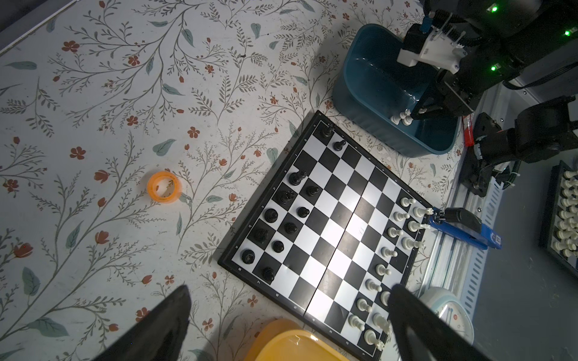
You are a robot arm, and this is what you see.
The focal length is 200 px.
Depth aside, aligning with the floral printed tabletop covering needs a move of 21 centimetres left and 7 centimetres up.
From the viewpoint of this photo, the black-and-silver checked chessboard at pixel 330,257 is 32 centimetres away.
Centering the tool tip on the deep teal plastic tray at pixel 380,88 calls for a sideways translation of 20 centimetres right.
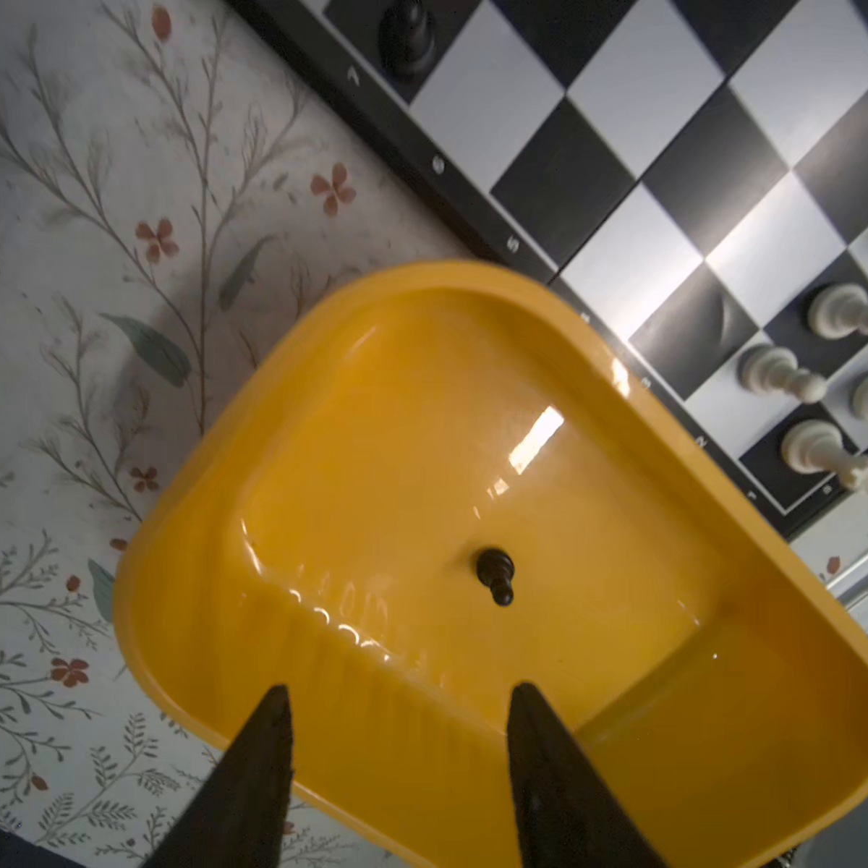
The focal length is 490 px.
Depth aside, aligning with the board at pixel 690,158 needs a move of 9 centimetres right and 9 centimetres up.
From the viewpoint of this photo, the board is 14 centimetres away.
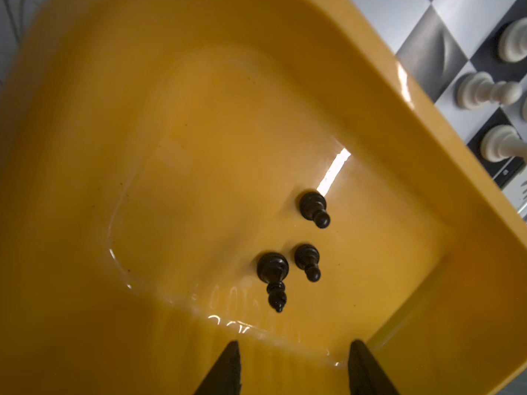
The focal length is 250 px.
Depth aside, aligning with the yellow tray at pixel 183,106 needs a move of 5 centimetres left and 8 centimetres up.
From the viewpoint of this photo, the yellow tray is 11 centimetres away.
